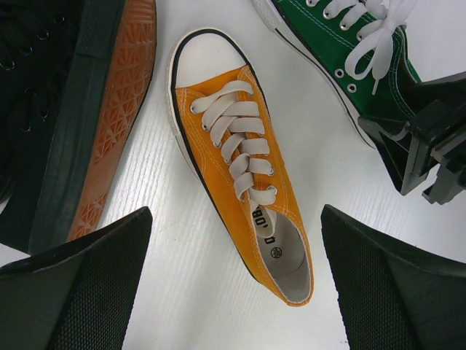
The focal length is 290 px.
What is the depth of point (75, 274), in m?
0.081
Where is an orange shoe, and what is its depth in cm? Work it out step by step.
Location: (233, 146)
Endpoints: (193, 32), (273, 292)
Size in the image = sqrt((273 - 193)**2 + (292 - 32)**2) = 272 px
Actual size ~ 22.7 cm
Distance = focal length * actual size / size in the image = 290 * 22.7 / 272 = 24.2 cm
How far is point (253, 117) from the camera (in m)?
0.230
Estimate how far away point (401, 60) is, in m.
0.231
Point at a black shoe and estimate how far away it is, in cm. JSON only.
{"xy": [87, 110], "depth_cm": 18.2}
